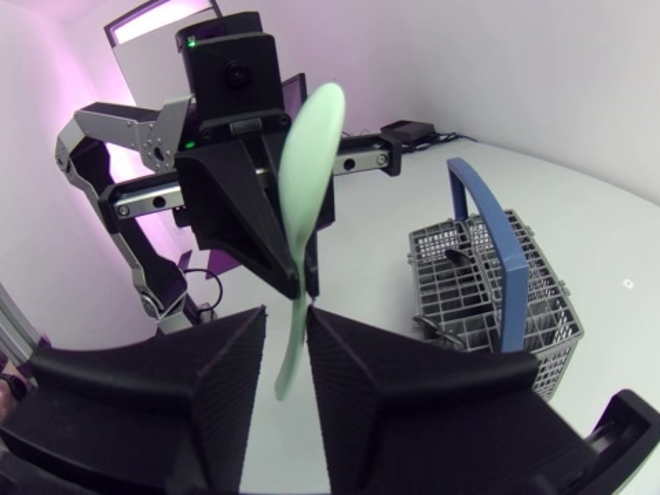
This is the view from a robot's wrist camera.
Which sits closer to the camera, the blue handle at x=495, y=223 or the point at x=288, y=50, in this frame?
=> Looking at the blue handle at x=495, y=223 and the point at x=288, y=50, what sits nearer the lens is the blue handle at x=495, y=223.
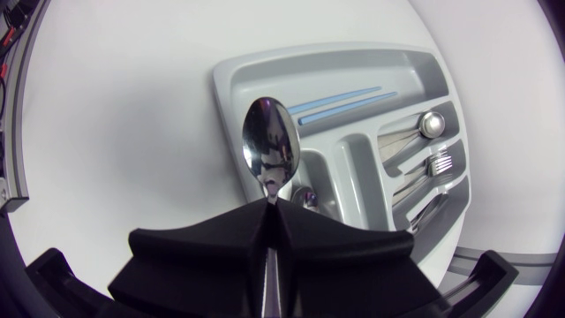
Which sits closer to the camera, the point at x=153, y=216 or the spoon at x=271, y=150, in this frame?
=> Looking at the point at x=153, y=216 and the spoon at x=271, y=150, what sits nearer the lens is the spoon at x=271, y=150.
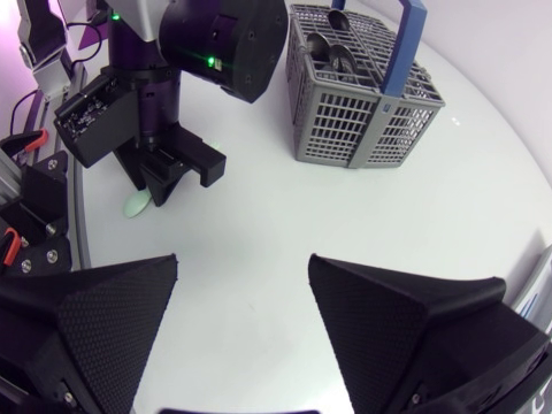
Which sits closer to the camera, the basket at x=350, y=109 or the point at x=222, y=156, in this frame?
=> Looking at the basket at x=350, y=109 and the point at x=222, y=156, what sits nearer the lens is the point at x=222, y=156.
